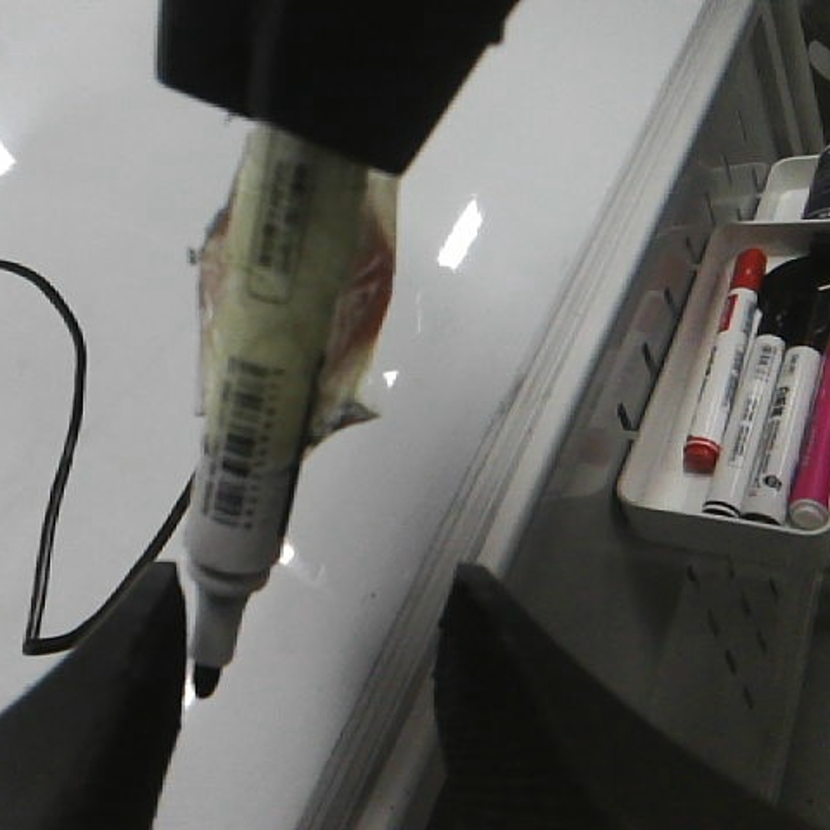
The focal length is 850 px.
What is the fingertip distance to the marker at (x=253, y=450)? In millimeters, please. Reply in plain English.

The straight-line distance between the gripper tips and the marker at (x=253, y=450) is 25 millimetres.

